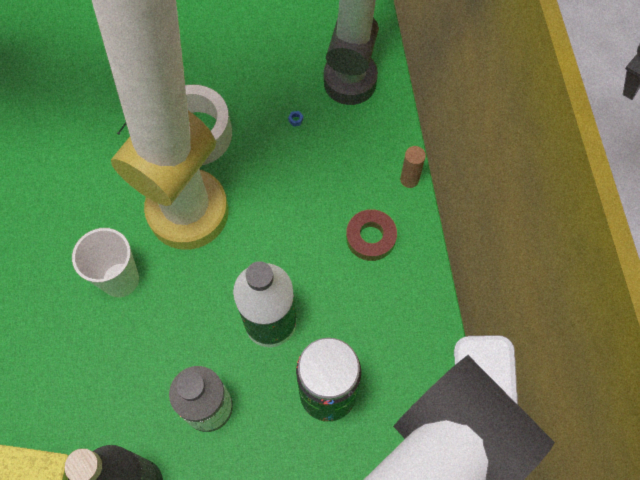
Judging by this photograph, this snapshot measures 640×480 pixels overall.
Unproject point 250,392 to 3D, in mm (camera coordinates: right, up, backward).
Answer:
(-89, -194, -944)

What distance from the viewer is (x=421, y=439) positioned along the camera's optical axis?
490 millimetres

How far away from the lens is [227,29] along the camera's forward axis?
1.160 metres

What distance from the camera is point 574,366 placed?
885 millimetres

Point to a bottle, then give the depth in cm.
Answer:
(201, 399), 82.1 cm

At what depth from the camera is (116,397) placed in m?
0.943

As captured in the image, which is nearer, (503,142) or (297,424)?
(297,424)

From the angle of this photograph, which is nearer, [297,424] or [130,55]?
[130,55]

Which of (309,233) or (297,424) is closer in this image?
(297,424)

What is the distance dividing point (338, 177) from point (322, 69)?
0.611 feet

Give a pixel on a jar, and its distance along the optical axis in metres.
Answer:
(328, 379), 0.798 metres

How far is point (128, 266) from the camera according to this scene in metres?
0.921

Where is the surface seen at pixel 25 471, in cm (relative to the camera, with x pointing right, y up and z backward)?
(-35.0, -27.5, -87.9)

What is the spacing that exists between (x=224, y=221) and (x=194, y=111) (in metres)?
0.193

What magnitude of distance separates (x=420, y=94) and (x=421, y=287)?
27.44 inches

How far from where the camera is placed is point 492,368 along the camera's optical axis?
26.71 inches

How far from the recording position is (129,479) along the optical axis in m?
0.763

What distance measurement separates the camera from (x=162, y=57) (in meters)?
0.634

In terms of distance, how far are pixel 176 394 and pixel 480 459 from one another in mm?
433
